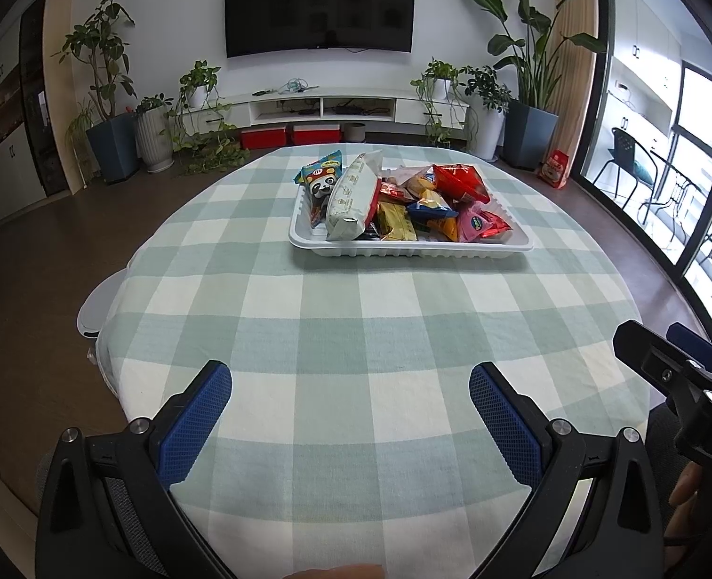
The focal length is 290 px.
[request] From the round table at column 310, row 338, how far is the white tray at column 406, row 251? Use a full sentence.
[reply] The white tray at column 406, row 251 lies at a distance from the round table at column 310, row 338 of about 14.0 cm.
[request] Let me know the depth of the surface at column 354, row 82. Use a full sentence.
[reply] In camera coordinates, the surface at column 354, row 82 has a depth of 177.6 cm.
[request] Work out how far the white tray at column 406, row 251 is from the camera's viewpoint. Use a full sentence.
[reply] The estimated depth of the white tray at column 406, row 251 from the camera is 30.6 cm.
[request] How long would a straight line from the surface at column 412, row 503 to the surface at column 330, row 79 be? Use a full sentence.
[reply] The straight-line distance between the surface at column 412, row 503 and the surface at column 330, row 79 is 232.1 cm.
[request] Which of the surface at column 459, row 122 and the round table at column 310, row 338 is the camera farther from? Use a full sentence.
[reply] Between the surface at column 459, row 122 and the round table at column 310, row 338, the one lying at greater depth is the surface at column 459, row 122.
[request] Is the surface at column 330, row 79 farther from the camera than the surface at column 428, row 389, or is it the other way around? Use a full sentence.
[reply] Looking at the surface at column 330, row 79 and the surface at column 428, row 389, the one further back is the surface at column 330, row 79.
